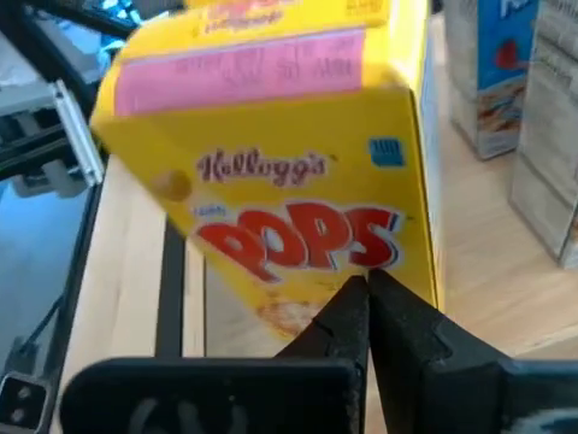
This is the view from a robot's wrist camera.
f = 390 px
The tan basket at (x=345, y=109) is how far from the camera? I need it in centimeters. not in view
